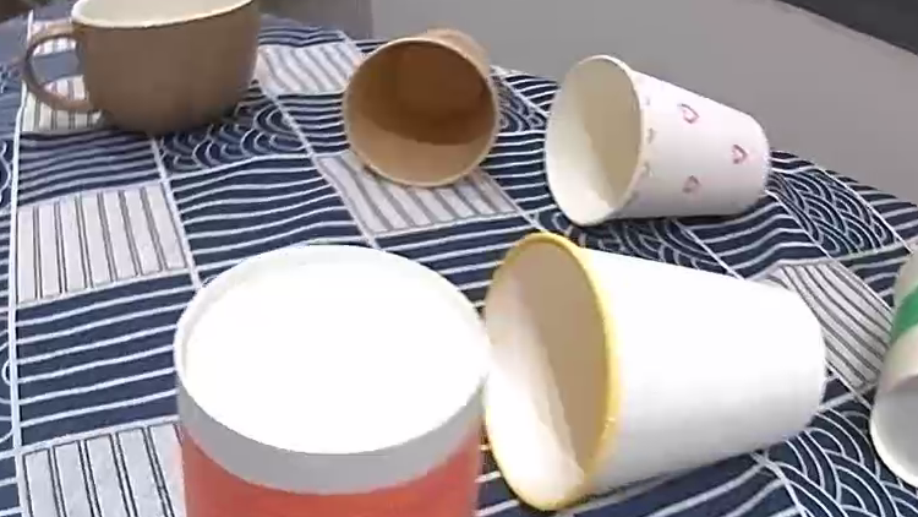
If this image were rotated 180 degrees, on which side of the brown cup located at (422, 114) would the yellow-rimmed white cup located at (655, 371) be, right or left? left
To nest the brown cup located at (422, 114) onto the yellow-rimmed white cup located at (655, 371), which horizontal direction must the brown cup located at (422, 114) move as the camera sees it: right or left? right
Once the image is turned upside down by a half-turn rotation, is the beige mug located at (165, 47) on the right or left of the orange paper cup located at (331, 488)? right
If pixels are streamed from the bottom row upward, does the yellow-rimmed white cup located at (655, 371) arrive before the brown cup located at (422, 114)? yes
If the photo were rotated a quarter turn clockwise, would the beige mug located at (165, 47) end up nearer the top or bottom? top
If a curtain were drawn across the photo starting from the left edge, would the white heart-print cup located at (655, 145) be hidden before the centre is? no
